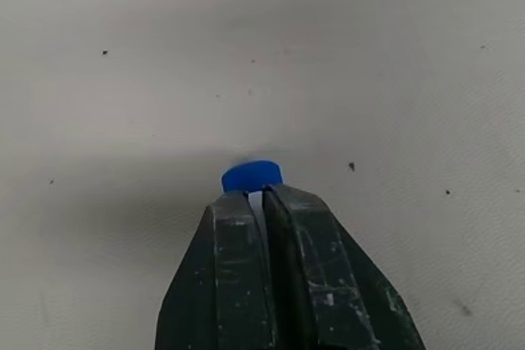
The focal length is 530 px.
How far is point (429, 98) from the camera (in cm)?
11.9
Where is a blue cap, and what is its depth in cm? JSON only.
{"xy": [249, 178], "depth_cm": 10.3}
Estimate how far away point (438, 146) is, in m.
0.114
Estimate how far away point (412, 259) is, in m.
0.106
